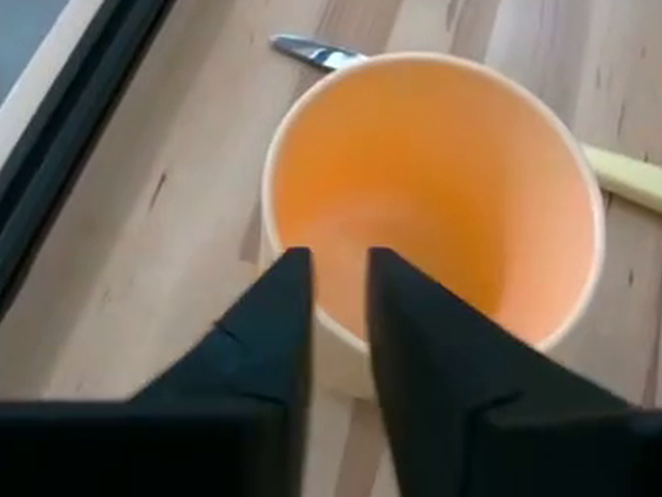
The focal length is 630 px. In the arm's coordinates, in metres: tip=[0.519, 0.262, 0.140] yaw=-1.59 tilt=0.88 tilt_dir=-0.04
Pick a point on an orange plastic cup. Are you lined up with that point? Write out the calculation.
Orange plastic cup: at (426, 165)
Where the gripper would land if it went straight down: (309, 408)
Gap right in the image ≈ 0.036 m
Gap up in the image ≈ 0.065 m
Image right, in the arm's axes = (cos(yaw), sin(yaw)) = (cos(-1.59), sin(-1.59)) = (-0.019, -1.000)
Image up, in the arm's axes = (-sin(yaw), cos(yaw)) = (1.000, -0.019)
Move = gap right × image right + gap up × image up = 0.036 × (-0.019, -1.000) + 0.065 × (1.000, -0.019) = (0.064, -0.037) m
Goal = tip + move = (0.519, 0.262) + (0.064, -0.037) = (0.583, 0.225) m
Distance to move = √(0.064² + (-0.037)²) = 0.074 m
Lined up (within 0.02 m)? 0.074 ≥ 0.02, so no
